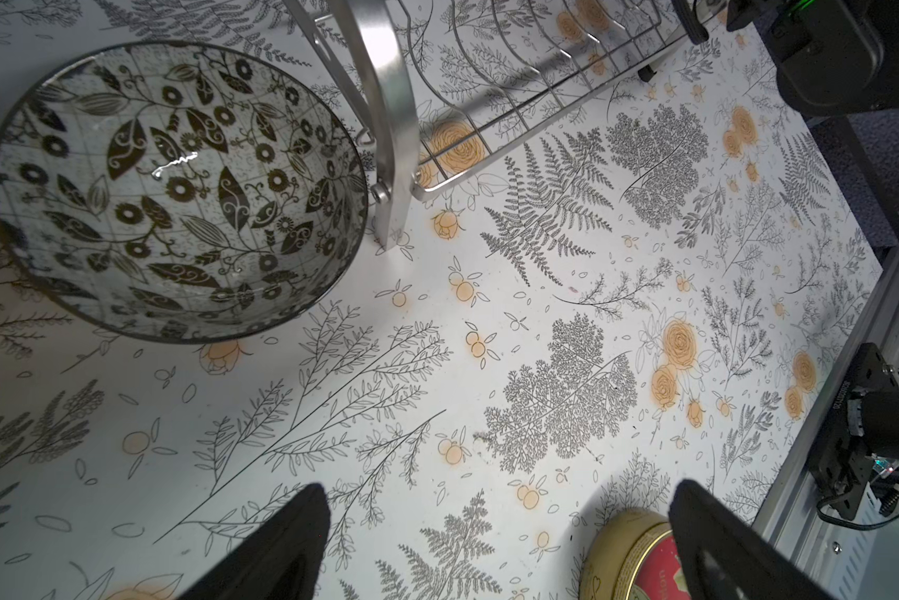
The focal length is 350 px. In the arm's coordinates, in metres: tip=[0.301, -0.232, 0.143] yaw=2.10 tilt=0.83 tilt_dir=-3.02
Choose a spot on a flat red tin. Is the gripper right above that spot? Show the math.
Flat red tin: at (635, 562)
Spot straight below the gripper: (411, 446)
Error right in the image ≈ 0.129 m
Error up in the image ≈ -0.062 m
Image right, in the arm's axes = (cos(yaw), sin(yaw)) = (cos(2.10), sin(2.10)) = (-0.505, 0.863)
Image up, in the arm's axes = (-sin(yaw), cos(yaw)) = (-0.863, -0.505)
Move = error right × image right + error up × image up = 0.129 × (-0.505, 0.863) + (-0.062) × (-0.863, -0.505) = (-0.012, 0.143) m
Goal = tip + move = (0.301, -0.232) + (-0.012, 0.143) = (0.289, -0.089) m
Length of the move = √((-0.012)² + 0.143²) = 0.144 m
Lined up (within 0.02 m)? 0.144 ≥ 0.02, so no
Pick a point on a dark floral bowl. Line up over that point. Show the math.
Dark floral bowl: at (173, 192)
Spot straight below the gripper: (411, 446)
Error right in the image ≈ -0.126 m
Error up in the image ≈ 0.114 m
Image right, in the arm's axes = (cos(yaw), sin(yaw)) = (cos(2.10), sin(2.10)) = (-0.505, 0.863)
Image up, in the arm's axes = (-sin(yaw), cos(yaw)) = (-0.863, -0.505)
Move = error right × image right + error up × image up = -0.126 × (-0.505, 0.863) + 0.114 × (-0.863, -0.505) = (-0.035, -0.166) m
Goal = tip + move = (0.301, -0.232) + (-0.035, -0.166) = (0.266, -0.398) m
Length of the move = √((-0.035)² + (-0.166)²) = 0.170 m
Lined up to begin with (within 0.02 m)? 0.170 ≥ 0.02, so no
